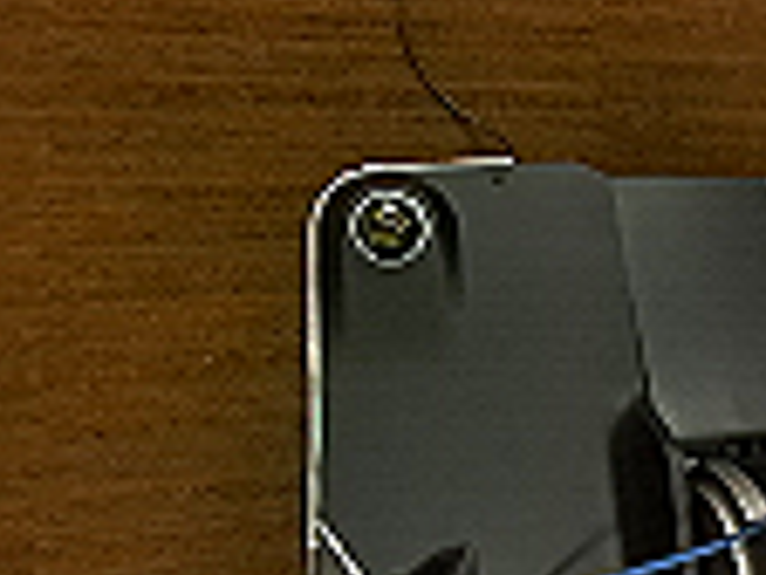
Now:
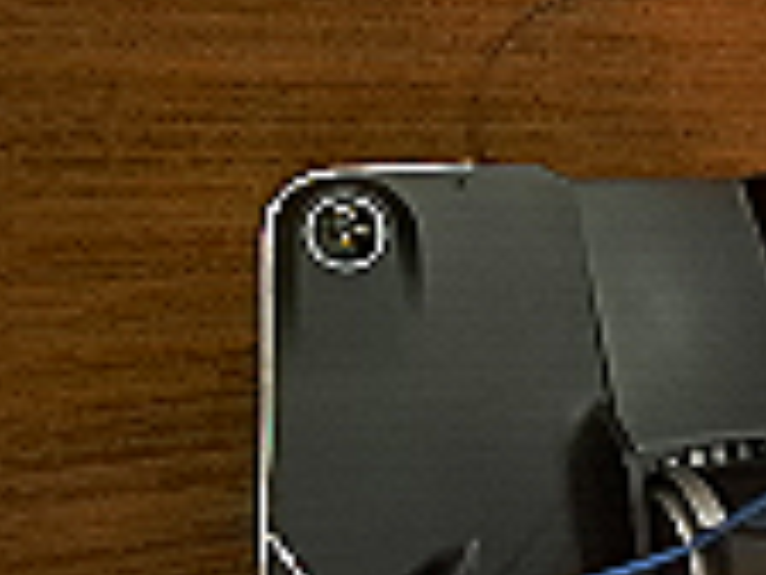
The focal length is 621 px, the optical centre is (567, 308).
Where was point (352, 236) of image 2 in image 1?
[394, 230]
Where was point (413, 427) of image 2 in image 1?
[457, 418]
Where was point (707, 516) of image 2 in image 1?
[752, 506]
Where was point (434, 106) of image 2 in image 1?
[465, 104]
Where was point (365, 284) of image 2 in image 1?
[408, 277]
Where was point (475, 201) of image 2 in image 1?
[514, 197]
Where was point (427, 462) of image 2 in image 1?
[470, 452]
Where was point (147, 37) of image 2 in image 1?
[187, 39]
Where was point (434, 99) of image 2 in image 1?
[465, 97]
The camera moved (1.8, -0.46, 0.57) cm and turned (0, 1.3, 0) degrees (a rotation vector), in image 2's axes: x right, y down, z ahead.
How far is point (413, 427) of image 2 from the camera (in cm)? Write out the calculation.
In image 1: (457, 418)
Lens distortion: small
Corrected for the turn = (457, 418) rotated by (0, -1.3, 0) degrees = (442, 418)
Parallax in x = 442 - 413 = 29 px
Pixels from centre = 442 - 567 = -125 px
Depth = (focal length · move right - pixels from centre · move ahead) / parallax = (621 · 1.8 - (-125) · 0.57) / 29 = (1117.8 - (-71.25)) / 29 = 1189.05 / 29 = 41.0 cm
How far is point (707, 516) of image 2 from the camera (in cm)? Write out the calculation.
In image 1: (752, 506)
Lens distortion: small
Corrected for the turn = (752, 506) rotated by (0, -1.3, 0) degrees = (737, 505)
Parallax in x = 737 - 707 = 30 px
Pixels from centre = 737 - 567 = 170 px
Depth = (focal length · move right - pixels from centre · move ahead) / parallax = (621 · 1.8 - 170 · 0.57) / 30 = (1117.8 - 96.9) / 30 = 1020.9 / 30 = 34.0 cm
